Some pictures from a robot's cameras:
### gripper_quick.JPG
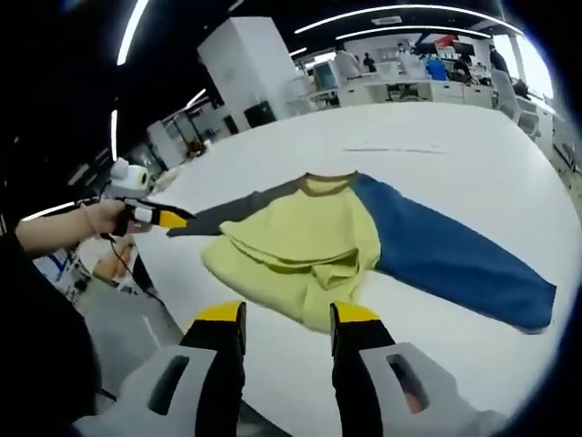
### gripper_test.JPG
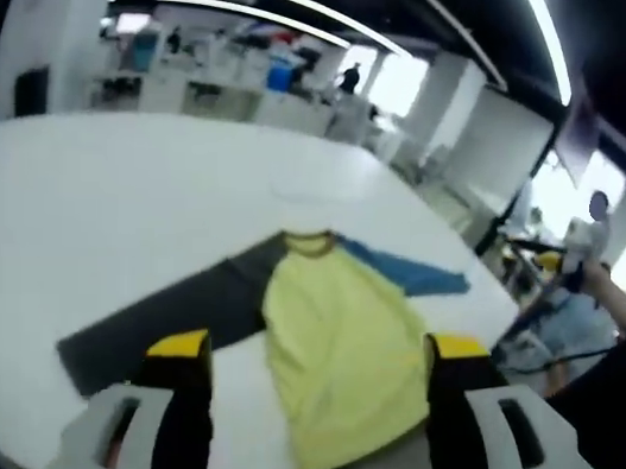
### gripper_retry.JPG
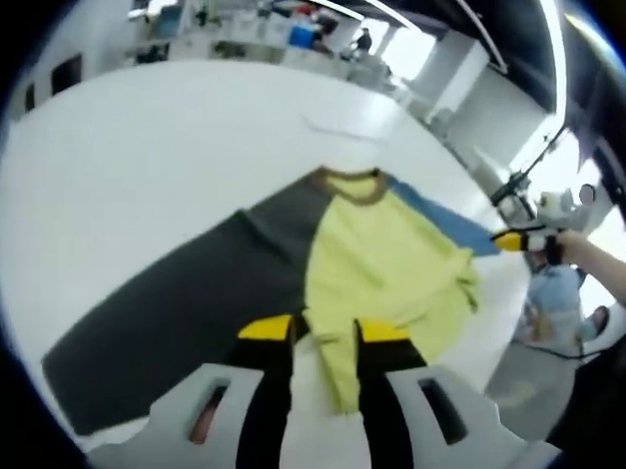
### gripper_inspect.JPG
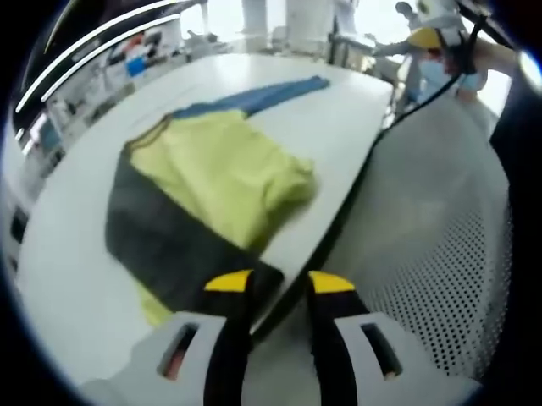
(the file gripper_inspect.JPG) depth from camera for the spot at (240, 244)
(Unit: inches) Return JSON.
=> {"result_in": 6.3}
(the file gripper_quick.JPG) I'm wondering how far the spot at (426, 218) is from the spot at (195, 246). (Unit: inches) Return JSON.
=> {"result_in": 18.9}
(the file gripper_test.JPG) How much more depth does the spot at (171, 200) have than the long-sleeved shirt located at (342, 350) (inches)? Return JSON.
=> {"result_in": 4.9}
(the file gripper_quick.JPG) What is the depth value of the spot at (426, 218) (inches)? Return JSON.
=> {"result_in": 9.2}
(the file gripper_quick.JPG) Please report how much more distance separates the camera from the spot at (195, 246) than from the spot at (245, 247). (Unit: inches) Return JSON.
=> {"result_in": 3.5}
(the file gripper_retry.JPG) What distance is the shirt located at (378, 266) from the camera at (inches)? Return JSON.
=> {"result_in": 9.5}
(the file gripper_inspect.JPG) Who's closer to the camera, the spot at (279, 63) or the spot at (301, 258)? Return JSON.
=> {"result": "spot at (301, 258)"}
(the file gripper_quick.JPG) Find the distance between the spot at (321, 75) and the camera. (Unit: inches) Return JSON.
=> {"result_in": 74.9}
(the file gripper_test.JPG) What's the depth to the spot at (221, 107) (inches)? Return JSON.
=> {"result_in": 149.9}
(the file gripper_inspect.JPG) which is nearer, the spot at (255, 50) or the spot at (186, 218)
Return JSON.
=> {"result": "spot at (186, 218)"}
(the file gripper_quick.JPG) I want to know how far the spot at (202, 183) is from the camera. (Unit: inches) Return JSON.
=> {"result_in": 31.8}
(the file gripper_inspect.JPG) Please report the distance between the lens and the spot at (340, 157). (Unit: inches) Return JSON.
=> {"result_in": 10.0}
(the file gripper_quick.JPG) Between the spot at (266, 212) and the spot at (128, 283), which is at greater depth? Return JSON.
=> {"result": "spot at (128, 283)"}
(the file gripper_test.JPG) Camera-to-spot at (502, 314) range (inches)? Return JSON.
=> {"result_in": 23.2}
